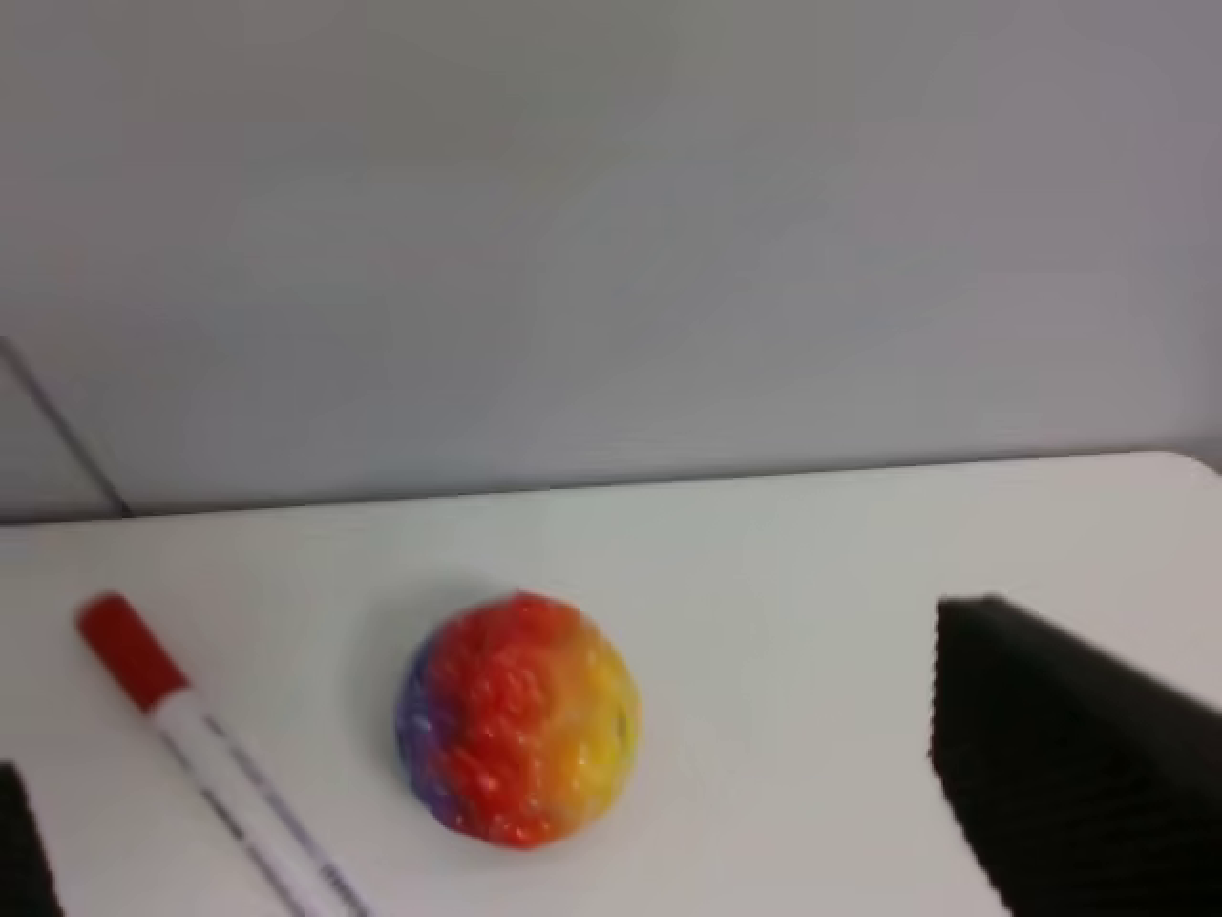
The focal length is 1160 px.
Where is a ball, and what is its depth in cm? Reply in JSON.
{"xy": [506, 782], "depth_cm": 34.5}
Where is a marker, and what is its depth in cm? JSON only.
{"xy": [308, 879], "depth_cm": 36.1}
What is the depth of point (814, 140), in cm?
30.3
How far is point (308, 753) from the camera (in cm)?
37.6
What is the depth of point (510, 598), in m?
0.38
